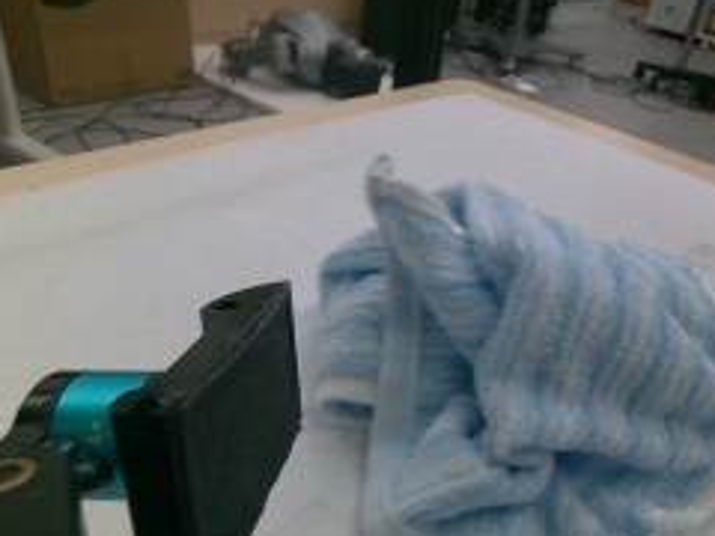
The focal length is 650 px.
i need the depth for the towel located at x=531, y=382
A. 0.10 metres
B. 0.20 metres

B. 0.20 metres

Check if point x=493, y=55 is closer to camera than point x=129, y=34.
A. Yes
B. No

B. No

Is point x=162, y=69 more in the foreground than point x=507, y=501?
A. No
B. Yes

A. No

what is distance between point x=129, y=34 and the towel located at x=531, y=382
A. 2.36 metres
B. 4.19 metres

A. 2.36 metres

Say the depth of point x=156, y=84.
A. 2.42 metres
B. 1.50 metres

A. 2.42 metres

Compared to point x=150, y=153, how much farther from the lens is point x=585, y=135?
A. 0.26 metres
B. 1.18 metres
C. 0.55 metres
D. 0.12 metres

D. 0.12 metres

